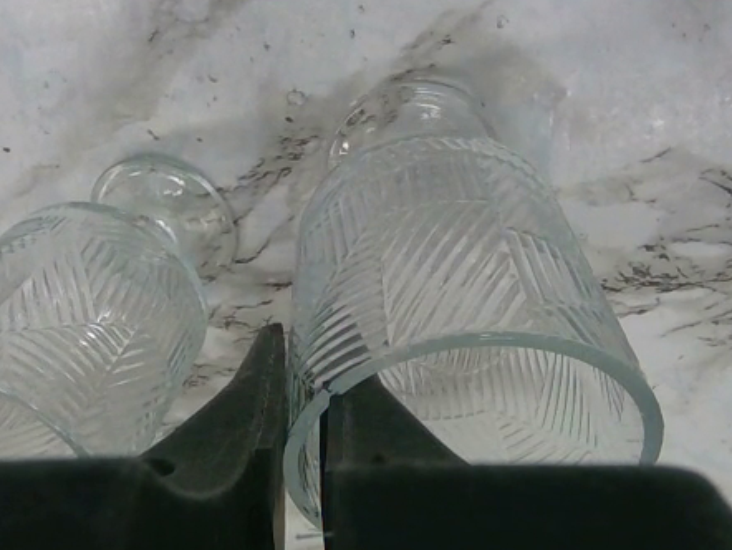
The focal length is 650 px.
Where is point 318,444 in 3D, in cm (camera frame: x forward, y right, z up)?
(11.7, -0.9, -3.0)

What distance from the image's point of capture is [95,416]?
0.143 metres

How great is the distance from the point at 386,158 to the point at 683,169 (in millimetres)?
111

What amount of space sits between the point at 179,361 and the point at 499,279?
0.346ft

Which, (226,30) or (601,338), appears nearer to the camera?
(601,338)

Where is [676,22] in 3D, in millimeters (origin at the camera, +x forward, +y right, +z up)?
(179, 86, 70)

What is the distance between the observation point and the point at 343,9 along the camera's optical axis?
0.189 metres

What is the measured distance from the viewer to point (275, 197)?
22.8 cm

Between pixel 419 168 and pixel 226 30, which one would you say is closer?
pixel 419 168

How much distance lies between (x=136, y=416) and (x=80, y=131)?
11.9cm

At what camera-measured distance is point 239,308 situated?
10.18 inches

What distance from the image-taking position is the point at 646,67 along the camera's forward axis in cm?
18.6

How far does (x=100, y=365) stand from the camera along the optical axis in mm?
150

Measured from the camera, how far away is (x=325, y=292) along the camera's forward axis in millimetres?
117

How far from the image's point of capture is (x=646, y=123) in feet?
0.640

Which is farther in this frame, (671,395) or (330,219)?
(671,395)

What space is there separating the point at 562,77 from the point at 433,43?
39 mm

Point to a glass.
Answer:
(457, 270)
